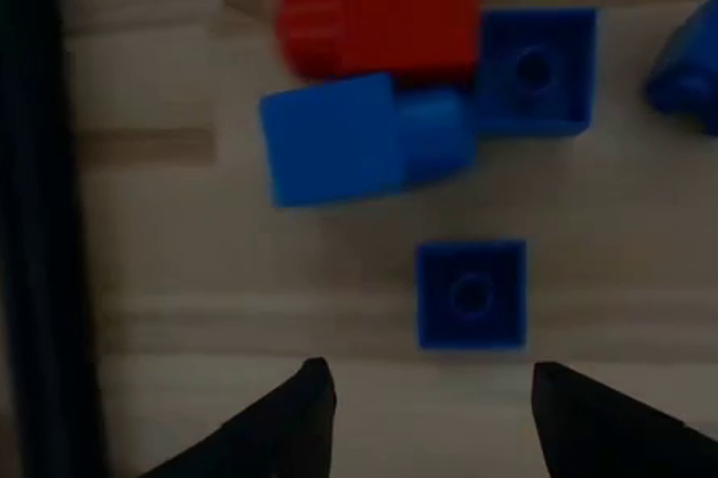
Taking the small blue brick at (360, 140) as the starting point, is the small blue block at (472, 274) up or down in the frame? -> down
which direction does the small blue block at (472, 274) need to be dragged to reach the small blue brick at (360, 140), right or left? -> left
